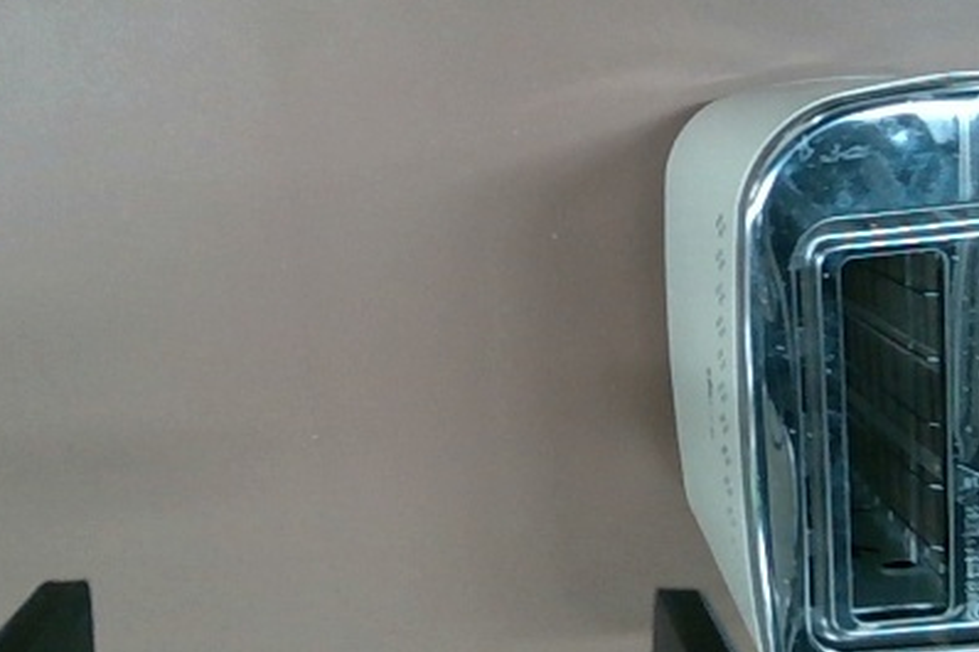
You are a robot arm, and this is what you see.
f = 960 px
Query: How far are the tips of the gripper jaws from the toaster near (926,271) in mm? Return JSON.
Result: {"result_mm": 259}
